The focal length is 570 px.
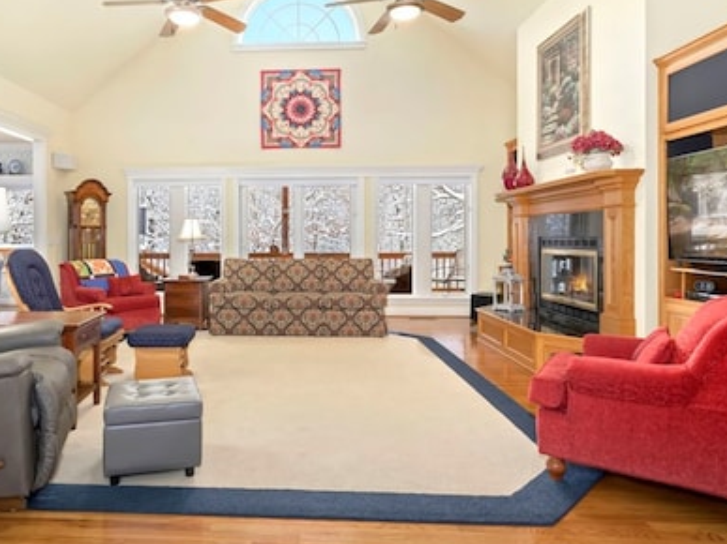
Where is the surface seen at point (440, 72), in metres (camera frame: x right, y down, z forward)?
(1.13, -3.08, 8.97)

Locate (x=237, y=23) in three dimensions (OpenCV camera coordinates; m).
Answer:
(-1.12, -2.20, 4.86)

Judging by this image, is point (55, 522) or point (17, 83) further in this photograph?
point (17, 83)

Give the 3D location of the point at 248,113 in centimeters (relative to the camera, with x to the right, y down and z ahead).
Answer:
(-183, -251, 880)

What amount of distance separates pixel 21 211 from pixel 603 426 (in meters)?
10.6

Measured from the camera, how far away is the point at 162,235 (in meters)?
8.87

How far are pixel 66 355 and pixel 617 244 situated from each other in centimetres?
403

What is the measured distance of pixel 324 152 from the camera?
8975mm

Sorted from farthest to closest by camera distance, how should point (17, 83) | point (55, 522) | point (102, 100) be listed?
point (102, 100), point (17, 83), point (55, 522)

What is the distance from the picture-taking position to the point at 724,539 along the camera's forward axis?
2.46 metres

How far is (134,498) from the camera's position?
243 centimetres

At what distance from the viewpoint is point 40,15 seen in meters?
5.78

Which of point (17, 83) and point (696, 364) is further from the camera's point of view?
point (17, 83)

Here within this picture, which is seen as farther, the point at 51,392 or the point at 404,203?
the point at 404,203

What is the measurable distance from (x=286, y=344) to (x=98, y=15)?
4.68 meters

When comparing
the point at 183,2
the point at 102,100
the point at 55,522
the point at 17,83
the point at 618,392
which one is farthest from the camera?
the point at 102,100

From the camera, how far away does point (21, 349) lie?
9.37 feet

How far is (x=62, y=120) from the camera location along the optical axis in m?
8.17

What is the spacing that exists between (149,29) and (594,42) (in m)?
5.93

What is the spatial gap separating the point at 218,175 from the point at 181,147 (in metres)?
0.75

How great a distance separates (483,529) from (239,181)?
288 inches

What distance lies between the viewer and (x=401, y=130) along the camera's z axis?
29.6 ft

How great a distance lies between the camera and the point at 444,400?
13.9 feet
